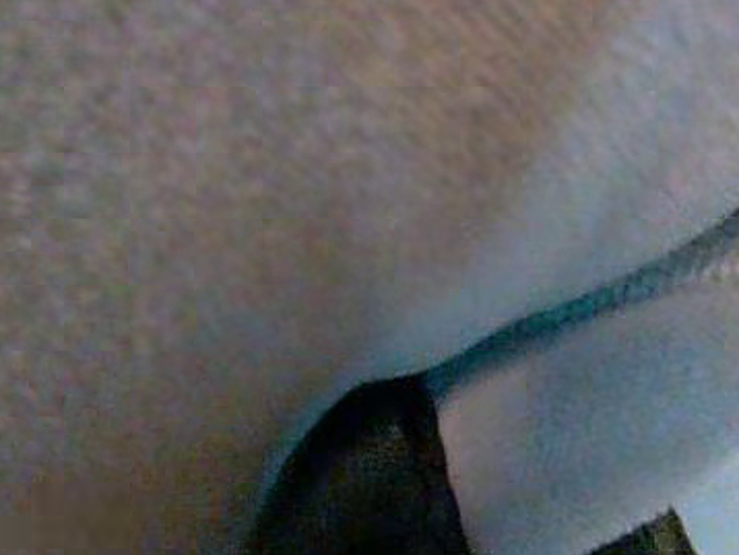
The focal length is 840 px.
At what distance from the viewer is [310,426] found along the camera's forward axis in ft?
0.22

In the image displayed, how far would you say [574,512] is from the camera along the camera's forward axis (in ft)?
0.20

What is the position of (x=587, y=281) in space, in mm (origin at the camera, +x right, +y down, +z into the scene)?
(17, 0, 63)

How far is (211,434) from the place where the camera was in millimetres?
63

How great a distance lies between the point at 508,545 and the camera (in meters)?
0.06

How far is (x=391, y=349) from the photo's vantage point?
6.4 centimetres

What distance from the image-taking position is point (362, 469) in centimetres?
6.2

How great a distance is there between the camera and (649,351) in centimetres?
6.2

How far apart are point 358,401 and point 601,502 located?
0.02 m

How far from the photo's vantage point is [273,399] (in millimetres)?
64

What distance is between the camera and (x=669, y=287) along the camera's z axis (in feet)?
0.20

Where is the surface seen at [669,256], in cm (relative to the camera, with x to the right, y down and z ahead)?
(2.3, -0.2, 6.3)

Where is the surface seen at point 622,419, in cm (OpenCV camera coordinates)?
(1.9, 1.1, 6.1)
